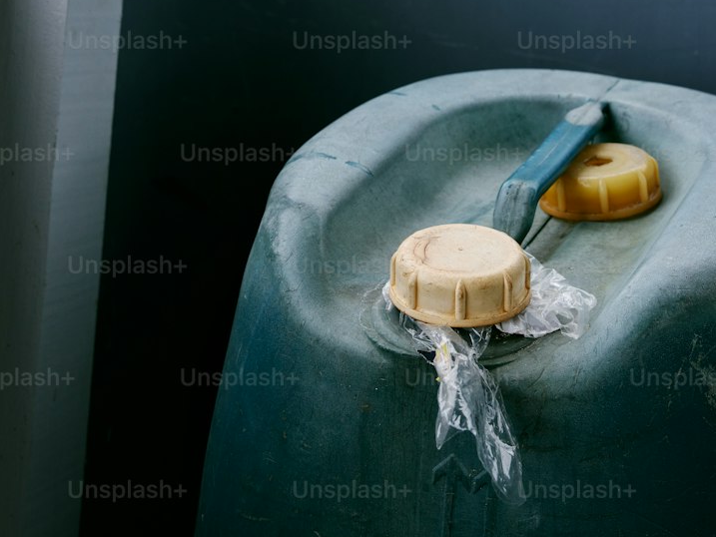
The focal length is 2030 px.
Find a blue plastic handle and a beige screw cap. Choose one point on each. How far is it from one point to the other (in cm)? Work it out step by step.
Blue plastic handle: at (544, 169), depth ≈ 109.6 cm
Beige screw cap: at (460, 276), depth ≈ 97.2 cm
Gap in the image plane ≈ 6.3 cm
Depth gap = 109.6 − 97.2 = 12.4 cm
Straight-line distance = √(gap in the image plane² + depth gap²) = √(6.3² + 12.4²) = 13.9 cm
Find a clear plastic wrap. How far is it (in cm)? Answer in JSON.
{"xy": [478, 383], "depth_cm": 96.6}
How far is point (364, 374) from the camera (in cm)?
99.4
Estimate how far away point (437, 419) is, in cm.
97.1
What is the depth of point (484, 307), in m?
0.973
